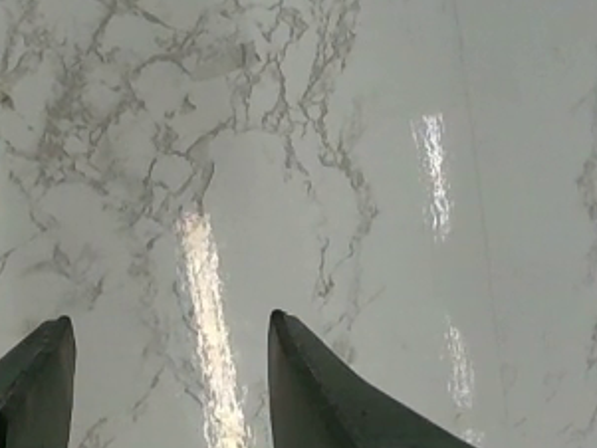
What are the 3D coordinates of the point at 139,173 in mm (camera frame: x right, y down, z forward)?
(-64, -20, 306)

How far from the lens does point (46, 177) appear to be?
11.46 inches

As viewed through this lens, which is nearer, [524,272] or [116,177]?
[116,177]

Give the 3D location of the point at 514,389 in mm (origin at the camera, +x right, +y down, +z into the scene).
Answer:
(100, 78, 383)

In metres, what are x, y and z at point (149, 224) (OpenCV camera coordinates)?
(-0.060, 0.000, 0.309)

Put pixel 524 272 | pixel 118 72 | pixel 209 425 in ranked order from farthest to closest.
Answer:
1. pixel 524 272
2. pixel 209 425
3. pixel 118 72

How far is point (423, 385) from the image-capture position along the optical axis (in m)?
0.36

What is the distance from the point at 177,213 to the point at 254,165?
39 millimetres

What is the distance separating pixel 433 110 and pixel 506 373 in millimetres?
129

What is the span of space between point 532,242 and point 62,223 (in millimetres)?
218

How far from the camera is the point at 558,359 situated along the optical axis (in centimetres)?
39.3

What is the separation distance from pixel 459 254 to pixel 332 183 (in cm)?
7.1

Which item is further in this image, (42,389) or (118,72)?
(118,72)

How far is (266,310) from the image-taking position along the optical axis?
1.085 feet

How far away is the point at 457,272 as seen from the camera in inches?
14.47

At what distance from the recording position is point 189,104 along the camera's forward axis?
313 millimetres

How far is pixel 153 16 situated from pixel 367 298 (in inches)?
5.95

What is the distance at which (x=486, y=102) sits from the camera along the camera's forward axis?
14.53 inches

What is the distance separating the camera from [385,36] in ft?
1.14

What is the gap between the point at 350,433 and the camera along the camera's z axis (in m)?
0.09

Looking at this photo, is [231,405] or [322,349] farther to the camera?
[231,405]

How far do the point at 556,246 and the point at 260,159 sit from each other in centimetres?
15.4

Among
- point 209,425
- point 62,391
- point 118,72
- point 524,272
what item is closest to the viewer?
point 62,391
